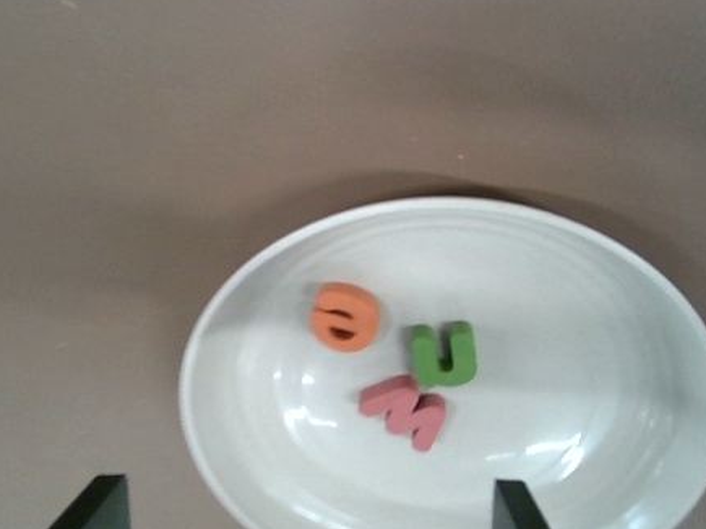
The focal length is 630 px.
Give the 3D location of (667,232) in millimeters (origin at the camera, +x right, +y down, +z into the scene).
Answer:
(105, -11, 208)

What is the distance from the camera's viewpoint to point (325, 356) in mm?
247

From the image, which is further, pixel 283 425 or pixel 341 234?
pixel 283 425

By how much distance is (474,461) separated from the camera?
266 mm

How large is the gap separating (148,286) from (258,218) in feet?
0.19

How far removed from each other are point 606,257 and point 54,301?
0.21m

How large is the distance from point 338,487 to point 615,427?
122 mm

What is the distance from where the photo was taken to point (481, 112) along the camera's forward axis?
0.20 meters

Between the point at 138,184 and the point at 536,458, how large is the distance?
191mm

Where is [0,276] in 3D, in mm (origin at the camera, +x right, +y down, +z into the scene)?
(-144, 5, 256)

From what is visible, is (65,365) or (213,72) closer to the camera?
(213,72)

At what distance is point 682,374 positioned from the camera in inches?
8.44

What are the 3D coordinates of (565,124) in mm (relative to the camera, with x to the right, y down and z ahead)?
(66, -44, 195)

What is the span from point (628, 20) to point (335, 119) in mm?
92

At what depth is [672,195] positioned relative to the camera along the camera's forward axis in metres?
0.20

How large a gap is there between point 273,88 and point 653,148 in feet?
0.40

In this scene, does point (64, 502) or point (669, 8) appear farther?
point (64, 502)

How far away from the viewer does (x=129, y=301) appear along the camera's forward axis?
0.832 feet

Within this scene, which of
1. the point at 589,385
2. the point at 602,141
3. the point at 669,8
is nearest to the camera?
the point at 669,8

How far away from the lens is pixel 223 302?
21.4cm

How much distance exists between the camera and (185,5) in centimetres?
19.3

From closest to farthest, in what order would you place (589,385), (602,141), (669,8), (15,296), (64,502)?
1. (669,8)
2. (602,141)
3. (589,385)
4. (15,296)
5. (64,502)

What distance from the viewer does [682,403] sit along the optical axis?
221 mm
